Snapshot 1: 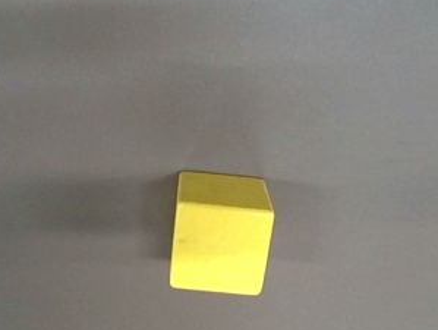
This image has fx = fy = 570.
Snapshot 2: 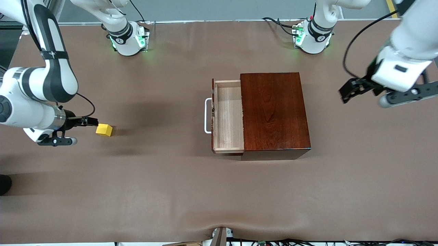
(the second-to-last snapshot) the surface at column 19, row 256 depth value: 13.2 in
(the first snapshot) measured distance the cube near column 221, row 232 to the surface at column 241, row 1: 4.6 in
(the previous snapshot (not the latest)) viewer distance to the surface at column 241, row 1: 11.5 in
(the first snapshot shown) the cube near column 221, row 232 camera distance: 11.0 in
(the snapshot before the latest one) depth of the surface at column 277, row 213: 13.1 in
